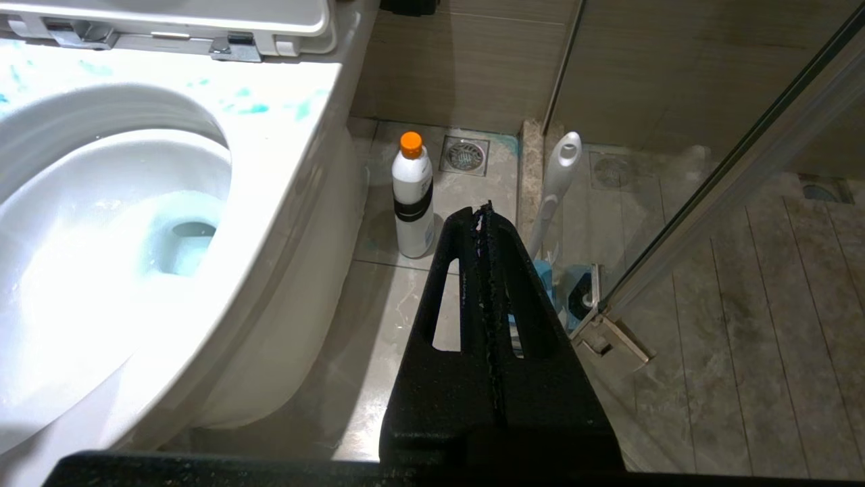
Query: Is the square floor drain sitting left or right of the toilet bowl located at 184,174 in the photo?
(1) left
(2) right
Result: 2
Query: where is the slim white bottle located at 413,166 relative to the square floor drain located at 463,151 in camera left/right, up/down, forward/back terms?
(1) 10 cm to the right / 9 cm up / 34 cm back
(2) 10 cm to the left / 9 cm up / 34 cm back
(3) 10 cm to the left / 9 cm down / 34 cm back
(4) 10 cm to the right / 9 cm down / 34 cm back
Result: 3
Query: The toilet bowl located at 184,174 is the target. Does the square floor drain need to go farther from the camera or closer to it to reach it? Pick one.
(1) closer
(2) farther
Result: 1
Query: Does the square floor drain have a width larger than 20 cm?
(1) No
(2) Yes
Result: 1
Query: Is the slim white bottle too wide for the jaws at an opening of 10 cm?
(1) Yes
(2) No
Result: 2
